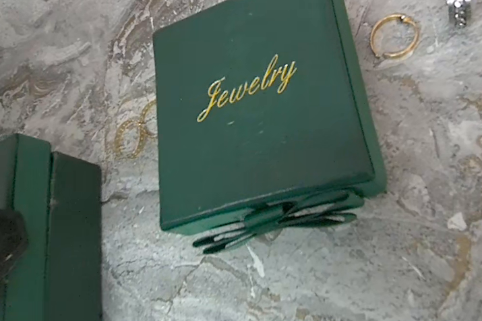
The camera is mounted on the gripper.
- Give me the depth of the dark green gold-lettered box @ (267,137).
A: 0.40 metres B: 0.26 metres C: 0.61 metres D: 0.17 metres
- D
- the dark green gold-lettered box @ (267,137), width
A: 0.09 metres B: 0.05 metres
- A
